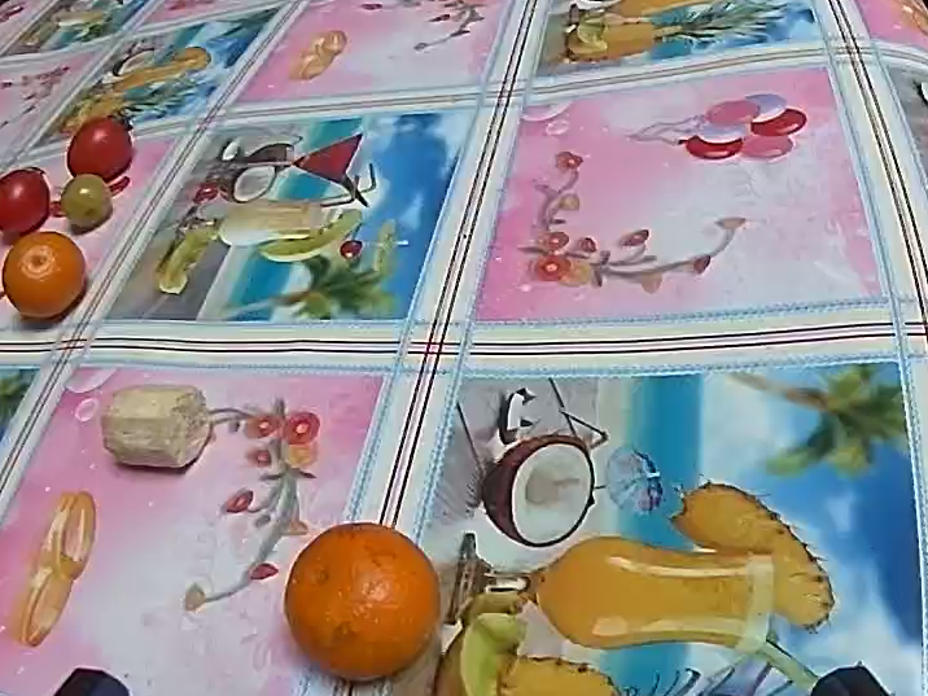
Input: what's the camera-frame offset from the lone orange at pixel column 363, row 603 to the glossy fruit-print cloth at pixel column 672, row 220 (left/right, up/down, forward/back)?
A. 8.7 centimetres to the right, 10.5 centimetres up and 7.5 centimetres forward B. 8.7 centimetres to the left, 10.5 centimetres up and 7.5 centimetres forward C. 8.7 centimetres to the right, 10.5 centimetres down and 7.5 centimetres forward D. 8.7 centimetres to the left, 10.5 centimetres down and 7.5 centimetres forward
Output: A
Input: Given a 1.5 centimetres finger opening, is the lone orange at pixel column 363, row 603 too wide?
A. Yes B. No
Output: A
